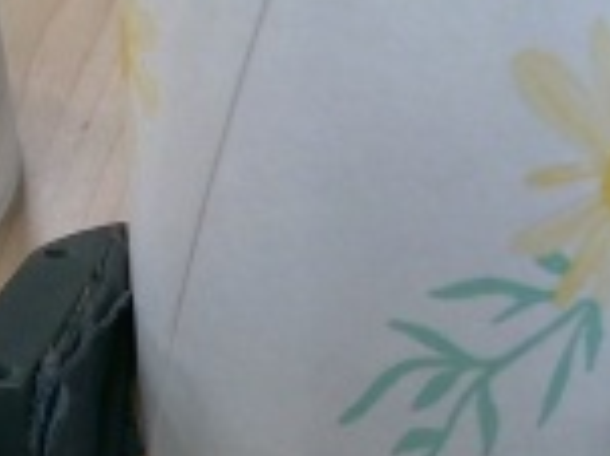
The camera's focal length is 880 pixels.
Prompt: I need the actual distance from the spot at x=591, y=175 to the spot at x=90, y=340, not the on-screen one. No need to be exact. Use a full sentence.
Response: The spot at x=591, y=175 and the spot at x=90, y=340 are 5 centimetres apart.

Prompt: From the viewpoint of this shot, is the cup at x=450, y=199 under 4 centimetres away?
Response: no

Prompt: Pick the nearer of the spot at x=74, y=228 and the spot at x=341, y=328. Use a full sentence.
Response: In the depth comparison of the spot at x=74, y=228 and the spot at x=341, y=328, the closer one is the spot at x=341, y=328.

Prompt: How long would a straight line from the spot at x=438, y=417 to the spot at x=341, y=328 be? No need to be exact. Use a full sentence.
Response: The segment joining the spot at x=438, y=417 and the spot at x=341, y=328 has a length of 1 centimetre.

